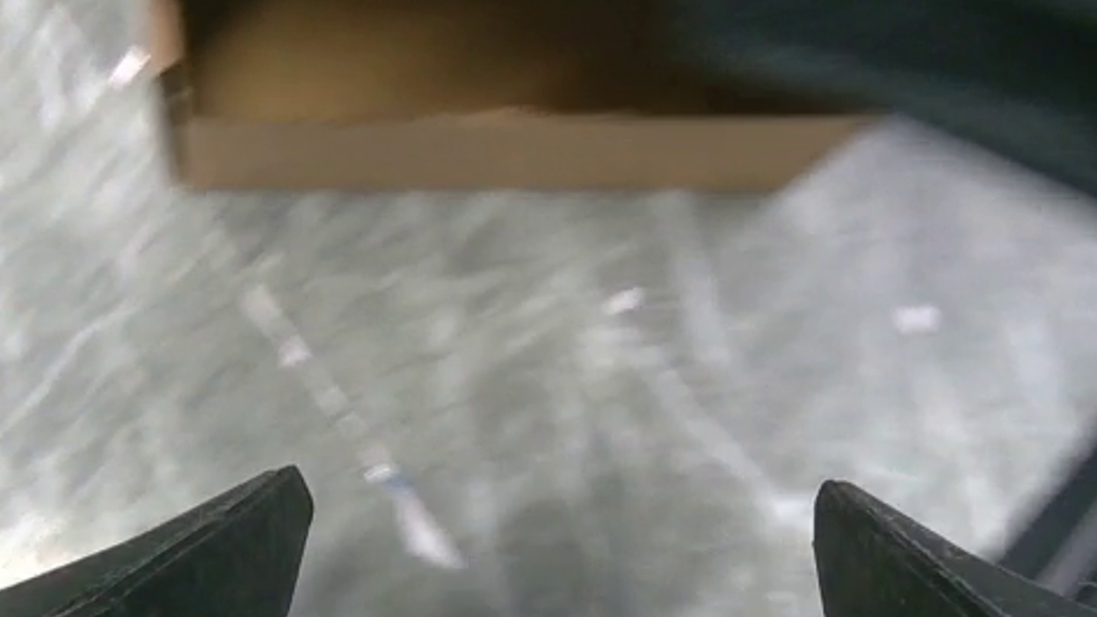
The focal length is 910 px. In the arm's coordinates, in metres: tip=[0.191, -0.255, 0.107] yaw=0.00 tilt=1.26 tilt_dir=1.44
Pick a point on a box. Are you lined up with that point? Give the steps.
Box: at (407, 5)
Spot straight below the gripper: (436, 571)
Error right in the image ≈ -0.023 m
Error up in the image ≈ 0.156 m
Image right, in the arm's axes = (cos(yaw), sin(yaw)) = (cos(0.00), sin(0.00)) = (1.000, 0.000)
Image up, in the arm's axes = (-sin(yaw), cos(yaw)) = (0.000, 1.000)
Move = error right · image right + error up · image up = -0.023 · (1.000, 0.000) + 0.156 · (0.000, 1.000) = (-0.023, 0.156) m
New position = tip + move = (0.191, -0.255) + (-0.023, 0.156) = (0.168, -0.099) m
Length of the move = √((-0.023)² + 0.156²) = 0.158 m
Lined up (within 0.02 m)? 0.158 ≥ 0.02, so no
